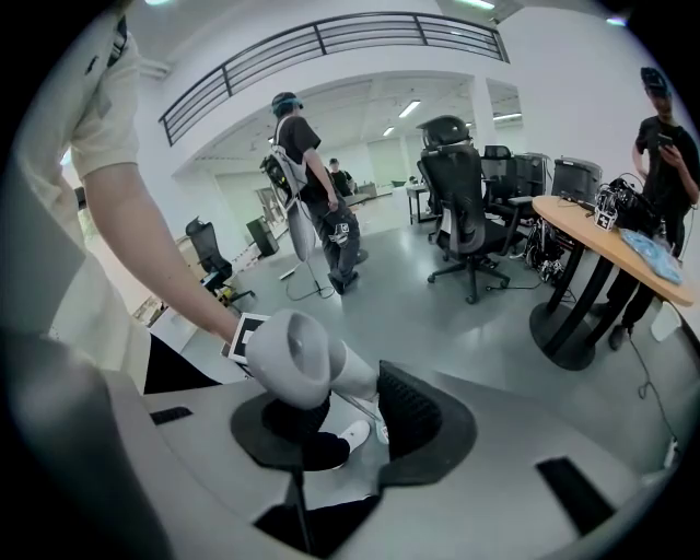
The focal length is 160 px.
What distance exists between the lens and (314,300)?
177.8 centimetres

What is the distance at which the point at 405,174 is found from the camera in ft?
17.740

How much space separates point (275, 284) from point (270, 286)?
0.082 meters

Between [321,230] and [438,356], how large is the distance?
1354 millimetres

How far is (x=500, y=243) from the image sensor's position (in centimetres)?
90.4

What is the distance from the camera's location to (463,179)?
29.30 inches

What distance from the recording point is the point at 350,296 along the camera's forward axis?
165.6 centimetres

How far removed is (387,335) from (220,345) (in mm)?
1963

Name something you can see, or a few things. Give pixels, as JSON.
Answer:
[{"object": "broom", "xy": [292, 356]}]

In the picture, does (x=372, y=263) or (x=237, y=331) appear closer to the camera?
(x=237, y=331)

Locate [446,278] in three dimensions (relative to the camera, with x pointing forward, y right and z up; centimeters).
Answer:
(148.7, 91.0, 3.5)

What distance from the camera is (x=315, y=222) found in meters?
1.402

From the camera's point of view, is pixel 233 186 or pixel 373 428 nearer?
pixel 373 428

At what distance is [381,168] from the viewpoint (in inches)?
211.40

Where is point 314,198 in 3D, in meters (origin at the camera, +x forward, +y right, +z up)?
(1.210, -0.303, 0.657)

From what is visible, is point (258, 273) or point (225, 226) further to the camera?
point (225, 226)

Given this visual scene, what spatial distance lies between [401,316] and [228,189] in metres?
5.700

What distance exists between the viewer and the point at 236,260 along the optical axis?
154.37 inches
